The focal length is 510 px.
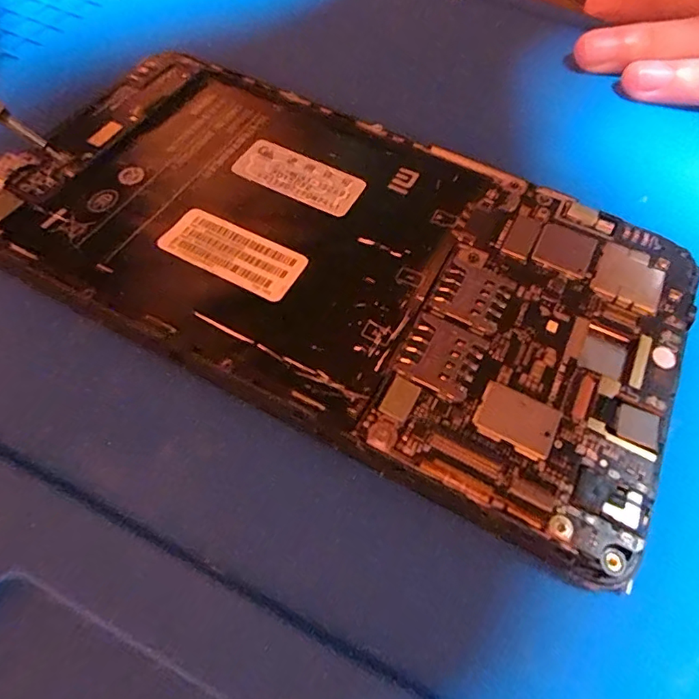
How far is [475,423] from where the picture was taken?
0.281 feet

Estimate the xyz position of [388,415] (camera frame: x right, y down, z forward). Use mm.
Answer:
(7, 11, 87)

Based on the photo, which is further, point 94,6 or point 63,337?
point 94,6

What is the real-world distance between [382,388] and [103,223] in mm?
71

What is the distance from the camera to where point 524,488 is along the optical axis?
0.081 m

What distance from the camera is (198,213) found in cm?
11.2

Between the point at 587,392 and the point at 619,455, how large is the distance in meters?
0.011

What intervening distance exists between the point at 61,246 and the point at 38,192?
1.7 cm

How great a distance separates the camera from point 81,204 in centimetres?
11.4

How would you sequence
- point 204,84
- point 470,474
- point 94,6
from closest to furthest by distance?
point 470,474
point 204,84
point 94,6

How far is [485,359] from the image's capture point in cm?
9.1

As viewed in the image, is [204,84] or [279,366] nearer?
[279,366]

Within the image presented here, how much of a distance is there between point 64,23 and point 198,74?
0.055 metres

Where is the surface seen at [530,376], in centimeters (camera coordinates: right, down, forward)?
(3.3, 0.5, 8.9)

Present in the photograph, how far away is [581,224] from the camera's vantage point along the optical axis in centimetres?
10.4

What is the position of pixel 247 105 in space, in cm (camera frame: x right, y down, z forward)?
(-2.6, -6.3, 12.6)

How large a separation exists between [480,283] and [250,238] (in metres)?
0.049

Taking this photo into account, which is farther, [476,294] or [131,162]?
[131,162]

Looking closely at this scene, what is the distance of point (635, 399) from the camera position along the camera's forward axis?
3.38 inches

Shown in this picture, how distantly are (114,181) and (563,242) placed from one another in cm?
10.1

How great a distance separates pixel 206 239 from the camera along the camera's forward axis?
109 mm

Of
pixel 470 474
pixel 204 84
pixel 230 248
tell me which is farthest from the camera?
pixel 204 84

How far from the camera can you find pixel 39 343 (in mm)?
123
